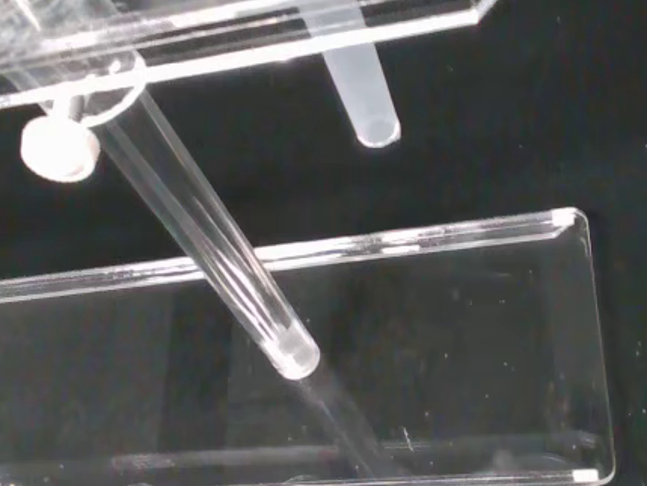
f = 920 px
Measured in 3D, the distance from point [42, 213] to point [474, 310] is 195 mm.
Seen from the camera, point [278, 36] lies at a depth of 140 mm.
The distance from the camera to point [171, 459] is 309 mm.
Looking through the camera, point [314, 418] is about 302 mm away.
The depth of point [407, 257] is 327 mm.
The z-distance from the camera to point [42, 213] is 397 mm.
